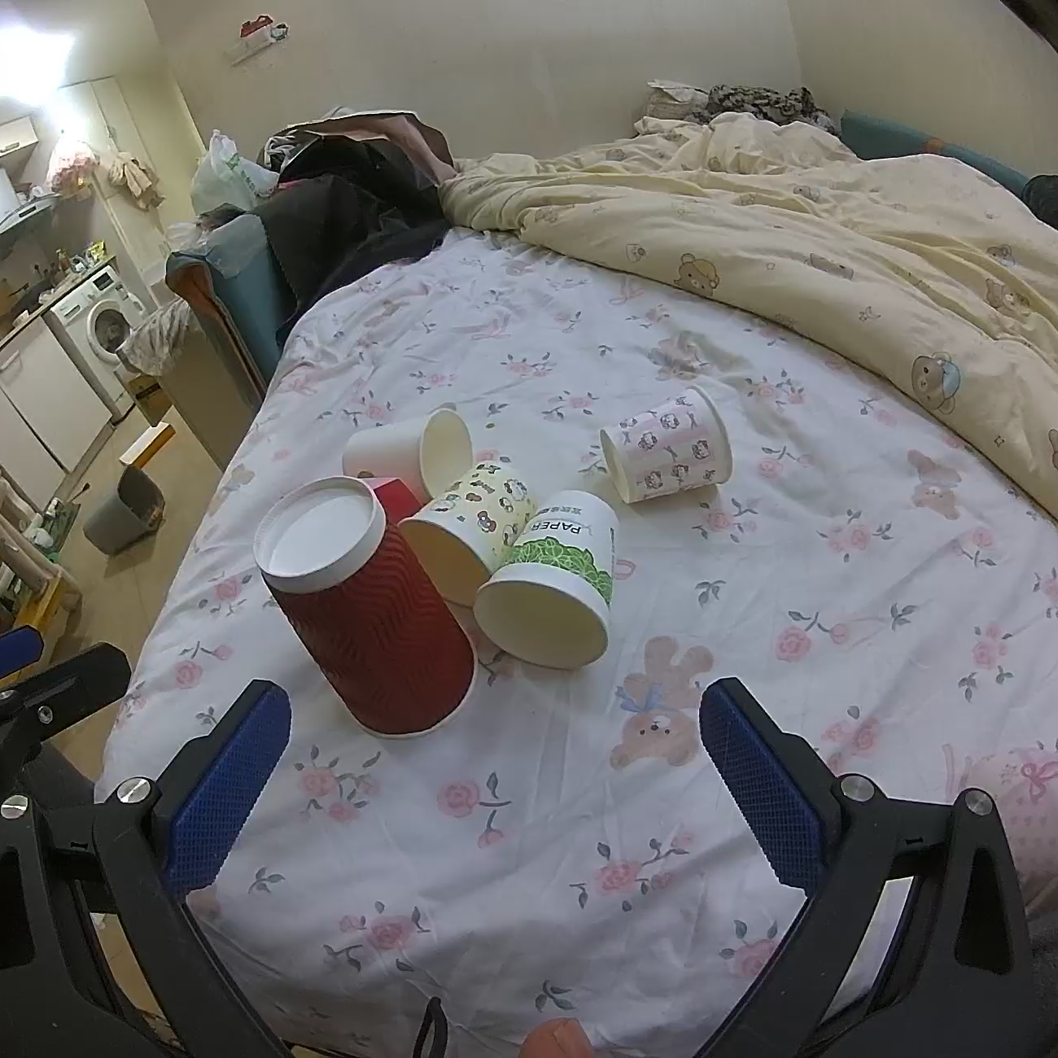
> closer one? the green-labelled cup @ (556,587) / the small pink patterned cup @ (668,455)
green-labelled cup
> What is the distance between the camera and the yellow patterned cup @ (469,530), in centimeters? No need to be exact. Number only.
27
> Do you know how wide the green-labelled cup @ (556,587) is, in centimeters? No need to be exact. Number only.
6
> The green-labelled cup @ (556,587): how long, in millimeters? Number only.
96
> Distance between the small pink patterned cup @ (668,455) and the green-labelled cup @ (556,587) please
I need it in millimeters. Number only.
127
